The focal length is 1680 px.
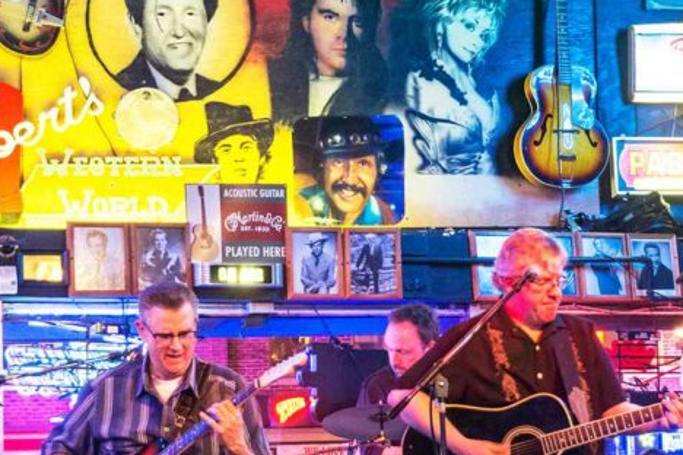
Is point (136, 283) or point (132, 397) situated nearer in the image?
point (132, 397)

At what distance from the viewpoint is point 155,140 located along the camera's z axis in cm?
1033

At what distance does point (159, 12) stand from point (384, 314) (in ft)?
8.13

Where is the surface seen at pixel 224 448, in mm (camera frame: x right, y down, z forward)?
(-411, 775, 5920)

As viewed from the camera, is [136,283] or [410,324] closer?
[410,324]

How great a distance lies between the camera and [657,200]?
10.1m

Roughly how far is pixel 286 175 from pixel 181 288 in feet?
14.0

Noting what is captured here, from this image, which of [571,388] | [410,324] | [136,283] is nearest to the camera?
[571,388]

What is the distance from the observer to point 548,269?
5.52 metres

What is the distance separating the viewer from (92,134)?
1025 centimetres

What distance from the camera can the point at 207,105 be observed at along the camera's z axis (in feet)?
34.0

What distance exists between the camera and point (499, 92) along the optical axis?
1054 centimetres

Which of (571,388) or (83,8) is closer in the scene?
(571,388)

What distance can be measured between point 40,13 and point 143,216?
1.37m

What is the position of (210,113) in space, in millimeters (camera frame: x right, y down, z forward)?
(-794, -698, 10365)

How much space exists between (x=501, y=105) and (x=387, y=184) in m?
0.90

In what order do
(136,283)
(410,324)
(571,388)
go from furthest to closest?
(136,283), (410,324), (571,388)

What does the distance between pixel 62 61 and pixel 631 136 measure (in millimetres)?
3516

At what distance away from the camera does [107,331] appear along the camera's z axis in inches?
390

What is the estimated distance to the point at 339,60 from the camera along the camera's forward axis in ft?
34.4

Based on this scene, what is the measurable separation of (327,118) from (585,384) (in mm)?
4980

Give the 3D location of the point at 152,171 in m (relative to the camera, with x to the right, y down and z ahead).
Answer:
(-1.14, -0.34, 10.28)

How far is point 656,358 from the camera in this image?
379 inches
